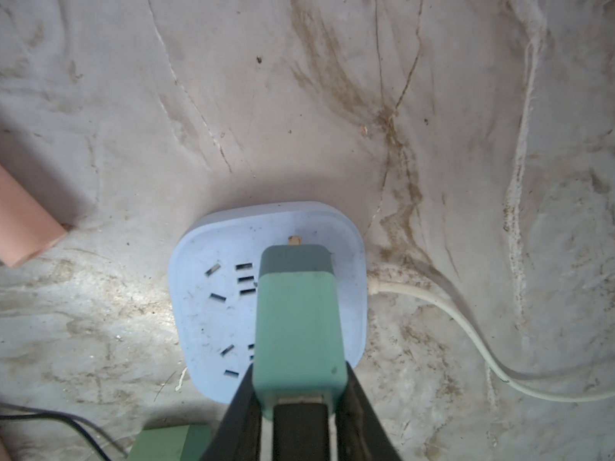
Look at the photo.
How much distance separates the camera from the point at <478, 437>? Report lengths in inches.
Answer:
9.0
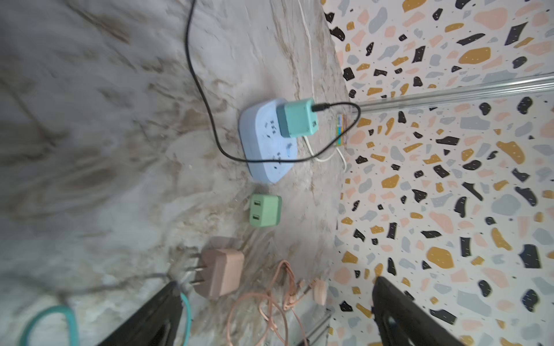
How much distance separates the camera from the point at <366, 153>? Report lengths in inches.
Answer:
29.6
